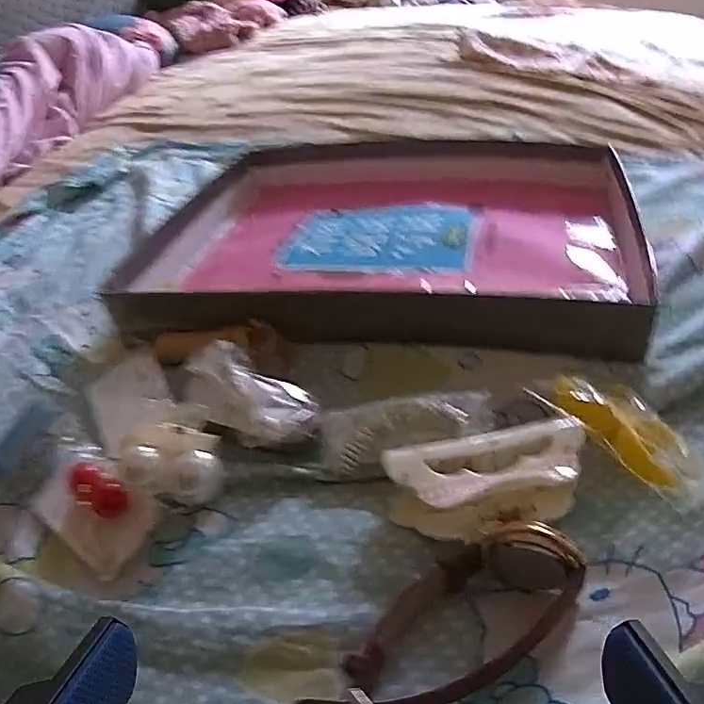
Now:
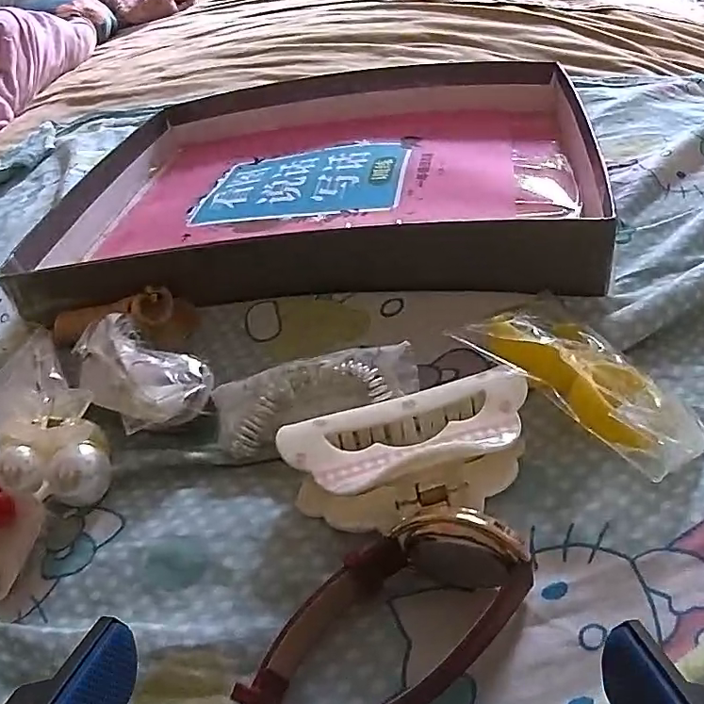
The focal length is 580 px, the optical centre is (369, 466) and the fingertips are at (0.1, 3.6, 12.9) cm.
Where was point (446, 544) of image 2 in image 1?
[522, 550]
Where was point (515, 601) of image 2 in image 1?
[569, 601]
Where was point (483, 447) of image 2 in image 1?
[551, 479]
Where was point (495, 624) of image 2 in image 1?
[553, 617]
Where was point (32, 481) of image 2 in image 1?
[153, 478]
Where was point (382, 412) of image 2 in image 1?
[469, 446]
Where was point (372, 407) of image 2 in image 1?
[462, 441]
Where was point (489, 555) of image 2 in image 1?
[555, 560]
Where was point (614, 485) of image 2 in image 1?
[647, 518]
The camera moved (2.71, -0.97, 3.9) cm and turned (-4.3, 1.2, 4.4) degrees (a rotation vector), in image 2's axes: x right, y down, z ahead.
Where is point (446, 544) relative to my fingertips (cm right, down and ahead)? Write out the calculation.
In image 1: (522, 550)
Lens distortion: too large to triangulate
Estimated depth ≈ 14.5 cm
Right of the camera = (x - centre x) * depth / focal length = (446 - 369) * 14.5 / 580 = 1.9 cm
Down from the camera = (y - centre y) * depth / focal length = (544 - 466) * 14.5 / 580 = 1.9 cm
From the fingertips = (right, down, depth) - fingertips = (1.9, 1.9, 14.5) - (0.1, 3.6, 12.9) = (1.8, -1.7, 1.6) cm
Between the fingers? no
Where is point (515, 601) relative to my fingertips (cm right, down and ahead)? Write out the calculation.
In image 1: (569, 601)
Lens distortion: large, but it has little effect on this depth
With the camera's turn undone = (569, 601) rotated by (4.3, -1.2, -4.4) degrees = (561, 540)
Parallax in y = 540 - 601 = -61 px
Pixels from centre = 540 - 466 = 74 px
Depth = (focal length * move down - pixels from centre * move ahead) / parallax = (580 * (-0.97) - 74 * 3.9) / (-61) = (-562.6 - 288.6) / (-61) = -851.2 / (-61) = 14.0 cm
Right of the camera ≈ 3.7 cm
Down from the camera ≈ 3.4 cm
From the fingertips = (right, down, depth) - fingertips = (3.7, 3.4, 14.0) - (0.1, 3.6, 12.9) = (3.6, -0.2, 1.1) cm
Between the fingers? maybe
